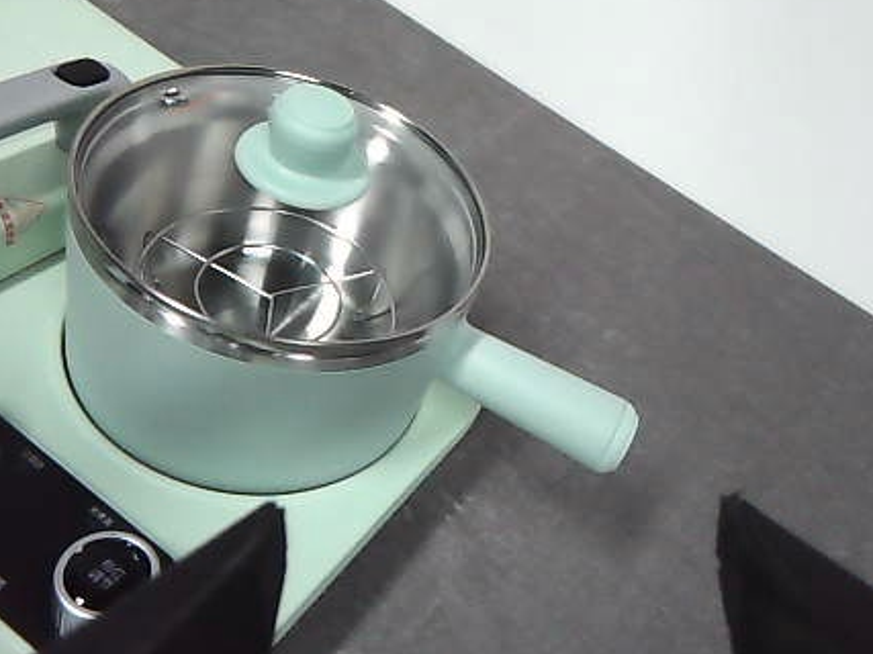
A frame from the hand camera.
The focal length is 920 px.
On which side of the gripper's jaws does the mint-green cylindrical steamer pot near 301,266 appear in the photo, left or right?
left

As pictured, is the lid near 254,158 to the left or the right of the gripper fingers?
left

